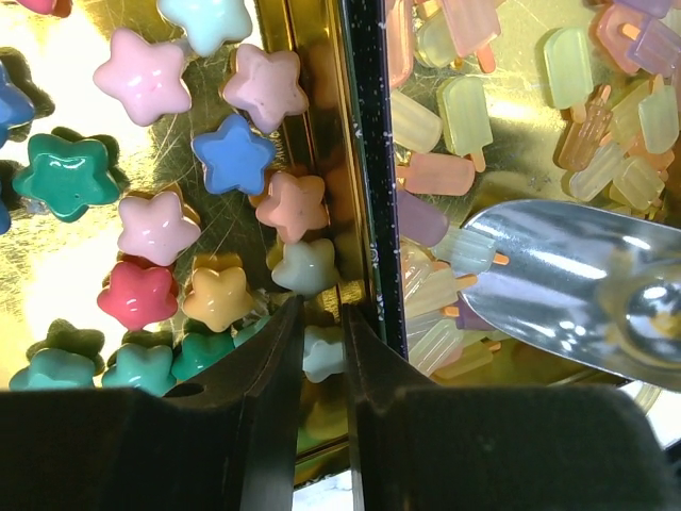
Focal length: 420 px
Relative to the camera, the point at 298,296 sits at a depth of 5.4 inches.
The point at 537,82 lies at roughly 5.9 inches from the camera.
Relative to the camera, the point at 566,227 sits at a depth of 6.3 inches.
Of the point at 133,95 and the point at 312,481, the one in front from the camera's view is the point at 133,95.
